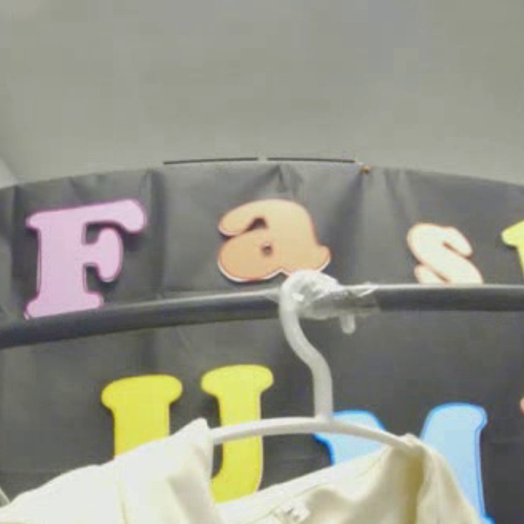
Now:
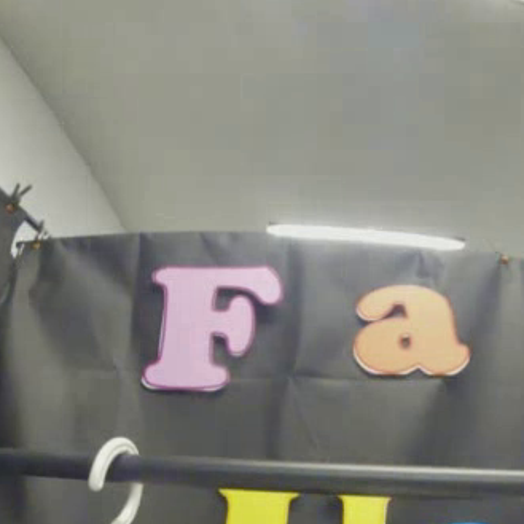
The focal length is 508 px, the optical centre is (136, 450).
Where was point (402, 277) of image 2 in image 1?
[261, 194]
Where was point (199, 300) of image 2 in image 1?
[70, 237]
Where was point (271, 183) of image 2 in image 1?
[157, 131]
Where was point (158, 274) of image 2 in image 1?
[31, 219]
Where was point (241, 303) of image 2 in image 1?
[108, 234]
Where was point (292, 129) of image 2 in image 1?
[169, 71]
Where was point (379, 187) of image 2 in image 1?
[264, 117]
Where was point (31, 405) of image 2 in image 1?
out of view
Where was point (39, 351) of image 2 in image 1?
out of view
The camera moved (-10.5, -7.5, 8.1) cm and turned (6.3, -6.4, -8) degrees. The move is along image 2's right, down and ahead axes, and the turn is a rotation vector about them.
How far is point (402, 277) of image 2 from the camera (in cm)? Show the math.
Match in image 1: (261, 194)
Lens distortion: too large to triangulate
Depth ≈ 100.1 cm
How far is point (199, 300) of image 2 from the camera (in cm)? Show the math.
Match in image 1: (70, 237)
Lens distortion: too large to triangulate
Depth ≈ 114.6 cm
